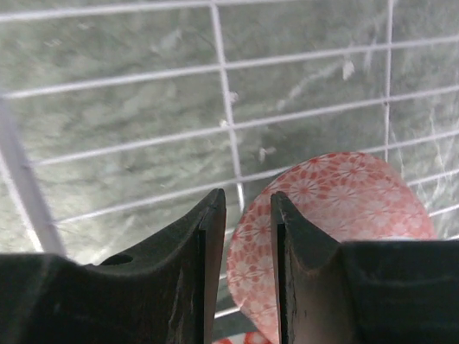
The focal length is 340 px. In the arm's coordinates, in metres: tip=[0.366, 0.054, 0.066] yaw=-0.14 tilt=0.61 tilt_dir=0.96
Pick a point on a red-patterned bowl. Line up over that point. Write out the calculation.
Red-patterned bowl: at (351, 194)
Spot straight below the gripper: (224, 151)
Gap right in the picture ~ 0.049 m
Gap up in the picture ~ -0.006 m
Picture right, in the arm's axes = (cos(yaw), sin(yaw)) = (cos(-0.14), sin(-0.14)) = (0.990, -0.140)
Picture up, in the arm's axes = (-sin(yaw), cos(yaw)) = (0.140, 0.990)
Move = gap right * picture right + gap up * picture up = 0.049 * (0.990, -0.140) + (-0.006) * (0.140, 0.990) = (0.048, -0.013) m
Goal = tip + move = (0.366, 0.054) + (0.048, -0.013) = (0.414, 0.041) m
Length of the move = sqrt(0.048**2 + (-0.013)**2) = 0.050 m
Lined up already (within 0.02 m)? 0.050 >= 0.02, so no
